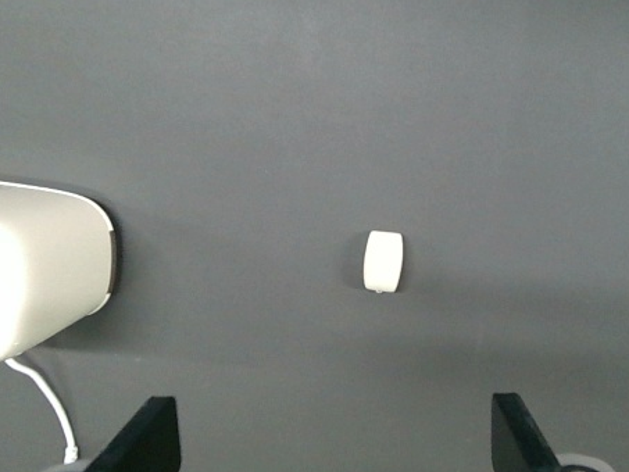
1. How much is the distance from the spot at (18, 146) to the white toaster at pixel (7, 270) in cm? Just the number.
21.0
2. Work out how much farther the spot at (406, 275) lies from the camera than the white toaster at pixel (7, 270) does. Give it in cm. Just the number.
12.1
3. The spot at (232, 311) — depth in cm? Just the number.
61.0
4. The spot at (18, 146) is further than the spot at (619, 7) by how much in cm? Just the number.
11.6
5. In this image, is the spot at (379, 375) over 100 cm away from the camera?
no
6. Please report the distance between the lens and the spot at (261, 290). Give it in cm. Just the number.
60.0
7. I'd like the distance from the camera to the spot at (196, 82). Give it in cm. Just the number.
56.5
